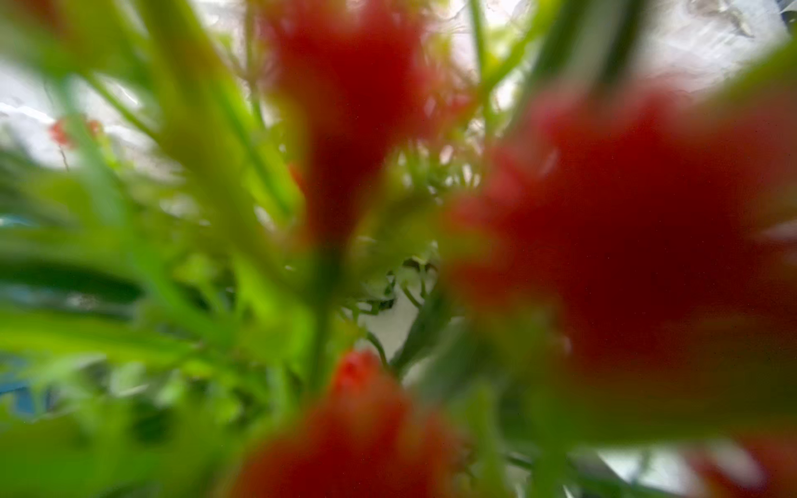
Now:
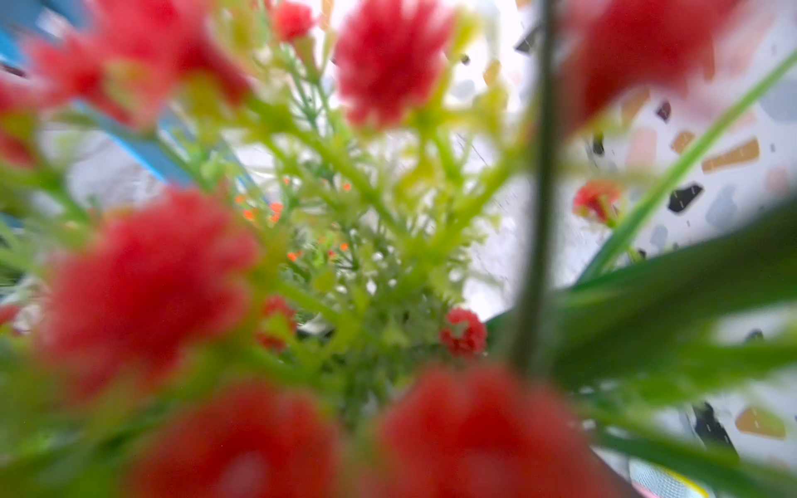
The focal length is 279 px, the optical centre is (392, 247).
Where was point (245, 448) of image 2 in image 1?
moved
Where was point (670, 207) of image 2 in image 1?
out of view
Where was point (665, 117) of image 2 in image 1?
out of view
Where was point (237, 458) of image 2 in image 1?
moved
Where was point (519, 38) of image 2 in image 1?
out of view
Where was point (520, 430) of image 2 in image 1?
moved
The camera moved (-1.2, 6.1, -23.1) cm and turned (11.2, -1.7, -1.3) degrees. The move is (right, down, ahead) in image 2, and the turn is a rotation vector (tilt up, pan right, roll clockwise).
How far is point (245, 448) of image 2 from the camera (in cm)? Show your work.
Match in image 1: it moved, so can't triangulate
Depth ≈ 5.9 cm
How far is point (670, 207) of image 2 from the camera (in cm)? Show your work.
Match in image 1: out of view, so can't triangulate
Depth ≈ 36.1 cm
